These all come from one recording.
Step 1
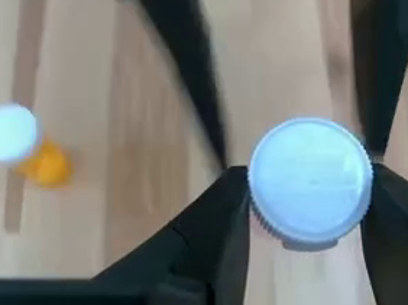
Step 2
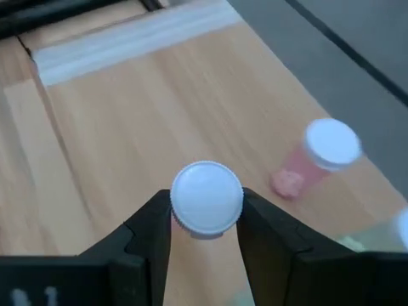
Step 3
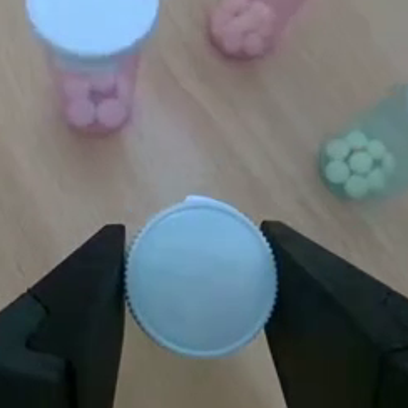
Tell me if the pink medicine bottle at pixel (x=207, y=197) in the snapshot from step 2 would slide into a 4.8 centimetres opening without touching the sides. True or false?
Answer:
True
